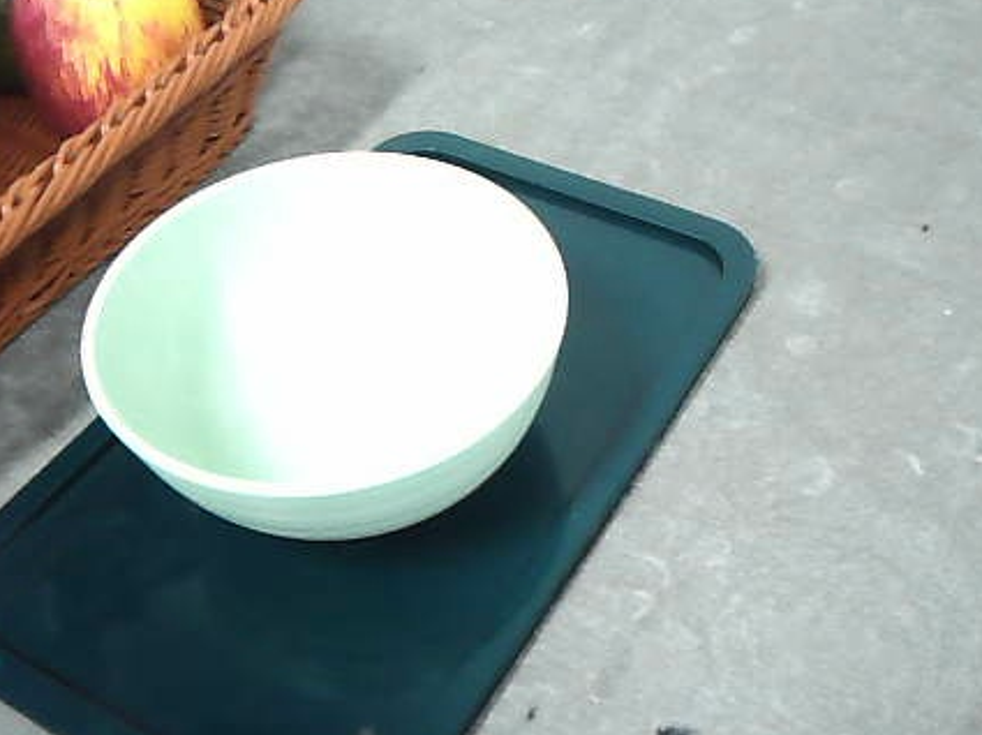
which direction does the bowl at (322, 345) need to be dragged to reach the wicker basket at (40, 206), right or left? left
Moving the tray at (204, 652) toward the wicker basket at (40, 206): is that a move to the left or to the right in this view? left
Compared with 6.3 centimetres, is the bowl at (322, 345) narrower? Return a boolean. false
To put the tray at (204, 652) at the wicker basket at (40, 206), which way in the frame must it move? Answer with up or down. up
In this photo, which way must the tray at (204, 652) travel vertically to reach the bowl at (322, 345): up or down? up
